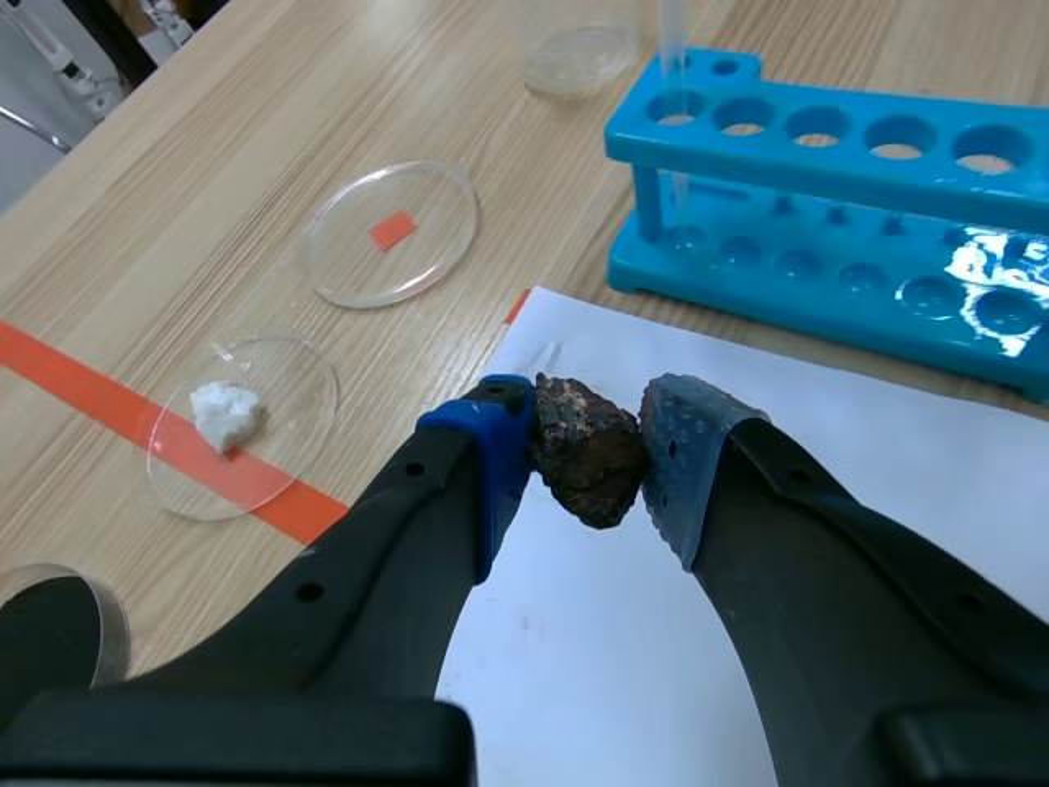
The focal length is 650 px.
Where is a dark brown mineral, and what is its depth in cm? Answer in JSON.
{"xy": [589, 451], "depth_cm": 13.0}
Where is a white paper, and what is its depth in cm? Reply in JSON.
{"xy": [885, 443], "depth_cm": 20.4}
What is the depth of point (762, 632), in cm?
10.2
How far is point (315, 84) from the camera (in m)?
0.41
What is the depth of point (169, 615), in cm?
23.9
